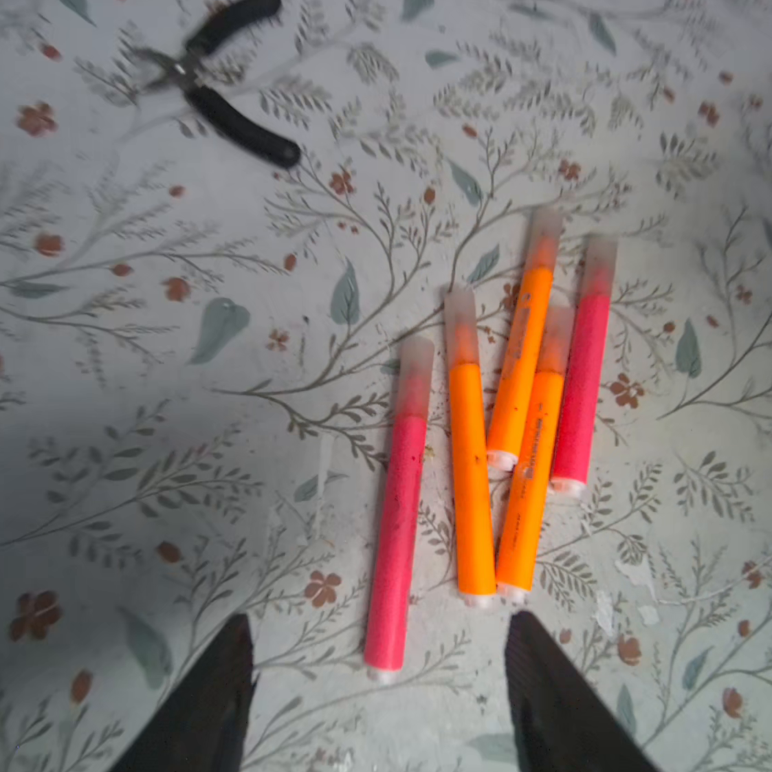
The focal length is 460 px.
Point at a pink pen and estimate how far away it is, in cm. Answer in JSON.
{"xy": [600, 256], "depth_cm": 25.1}
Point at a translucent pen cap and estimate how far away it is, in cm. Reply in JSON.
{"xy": [416, 350], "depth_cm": 22.2}
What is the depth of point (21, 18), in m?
0.225
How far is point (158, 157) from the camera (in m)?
0.222
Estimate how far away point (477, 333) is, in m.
0.236
